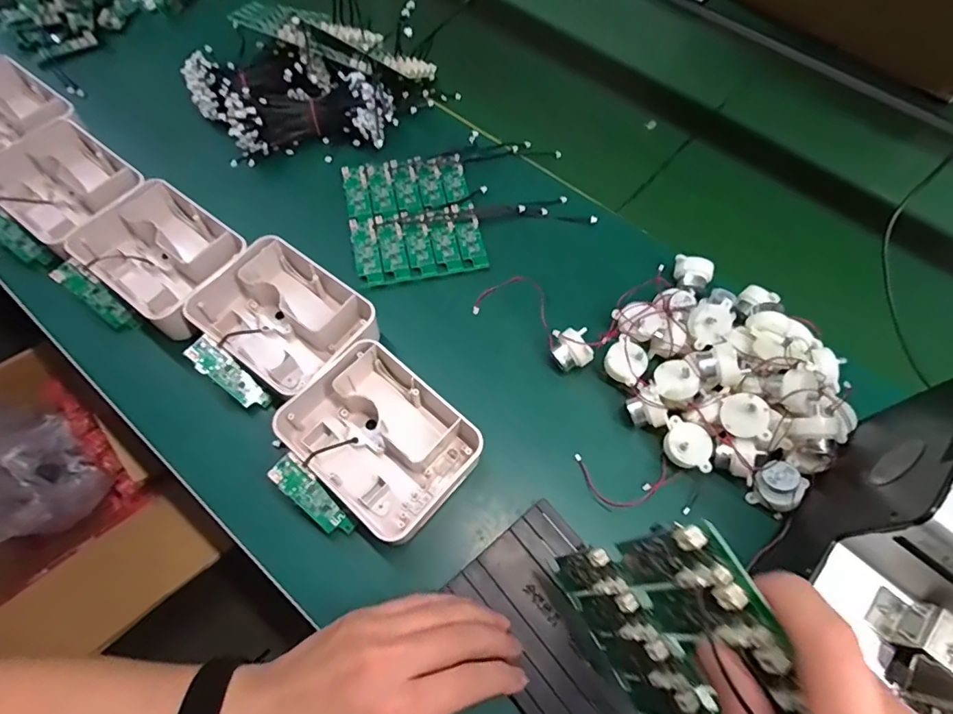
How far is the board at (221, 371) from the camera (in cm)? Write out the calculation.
Edges: (194, 341), (265, 408)
Real size ~ 7.6 cm
Size in pixels = sqrt((265 - 194)**2 + (408 - 341)**2) = 98 px
Focal length ~ 510 px
Depth = focal length * real size / size in pixels = 510 * 7.6 / 98 = 39.6 cm
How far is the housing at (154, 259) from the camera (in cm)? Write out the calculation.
Edges: (65, 239), (192, 333)
Real size ~ 14.1 cm
Size in pixels = sqrt((192 - 65)**2 + (333 - 239)**2) = 158 px
Depth = focal length * real size / size in pixels = 510 * 14.1 / 158 = 45.5 cm
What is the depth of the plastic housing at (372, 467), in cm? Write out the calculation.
Edges: (321, 375), (446, 501)
Real size ~ 13.3 cm
Size in pixels = sqrt((446 - 321)**2 + (501 - 375)**2) = 177 px
Depth = focal length * real size / size in pixels = 510 * 13.3 / 177 = 38.3 cm
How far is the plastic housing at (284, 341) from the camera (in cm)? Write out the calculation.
Edges: (255, 240), (378, 340)
Real size ~ 13.2 cm
Size in pixels = sqrt((378 - 255)**2 + (340 - 240)**2) = 159 px
Depth = focal length * real size / size in pixels = 510 * 13.2 / 159 = 42.3 cm
